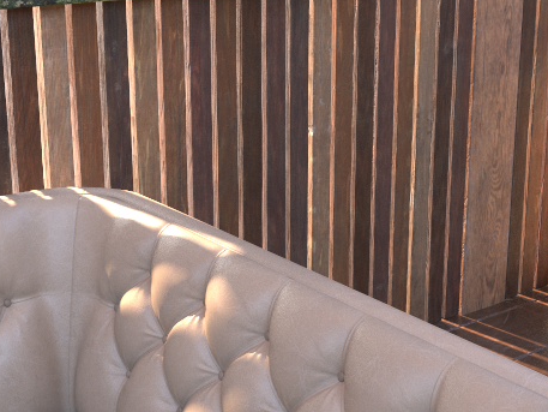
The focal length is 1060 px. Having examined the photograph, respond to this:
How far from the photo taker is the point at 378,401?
1927 millimetres

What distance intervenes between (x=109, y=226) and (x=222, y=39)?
80 centimetres

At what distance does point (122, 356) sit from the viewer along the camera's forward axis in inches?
104

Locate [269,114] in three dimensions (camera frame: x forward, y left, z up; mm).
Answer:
(3428, 16, 295)

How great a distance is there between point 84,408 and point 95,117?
84cm

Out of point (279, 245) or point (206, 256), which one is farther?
point (279, 245)

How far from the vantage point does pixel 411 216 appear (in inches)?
156

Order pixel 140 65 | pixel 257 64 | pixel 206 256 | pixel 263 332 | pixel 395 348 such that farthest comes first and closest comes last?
pixel 257 64
pixel 140 65
pixel 206 256
pixel 263 332
pixel 395 348

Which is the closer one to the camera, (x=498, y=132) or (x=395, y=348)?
(x=395, y=348)

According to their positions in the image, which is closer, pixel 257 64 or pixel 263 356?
pixel 263 356

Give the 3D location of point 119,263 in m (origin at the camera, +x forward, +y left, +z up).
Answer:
(2.66, 0.39, -0.14)

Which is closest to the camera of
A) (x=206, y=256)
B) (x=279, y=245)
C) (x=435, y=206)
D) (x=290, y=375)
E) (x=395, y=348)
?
(x=395, y=348)

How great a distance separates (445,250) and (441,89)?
2.11ft

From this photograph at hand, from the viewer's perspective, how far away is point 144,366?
8.31ft

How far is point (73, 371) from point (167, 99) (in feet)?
2.86

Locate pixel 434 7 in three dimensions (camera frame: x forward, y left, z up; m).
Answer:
(3.76, -0.57, 0.70)

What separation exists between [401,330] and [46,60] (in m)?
1.42

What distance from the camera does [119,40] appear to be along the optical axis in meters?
3.04

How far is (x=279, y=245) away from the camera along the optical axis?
11.8 ft

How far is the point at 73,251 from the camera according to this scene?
9.23 ft

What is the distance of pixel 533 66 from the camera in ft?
13.7

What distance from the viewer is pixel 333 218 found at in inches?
146

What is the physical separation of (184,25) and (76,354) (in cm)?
105
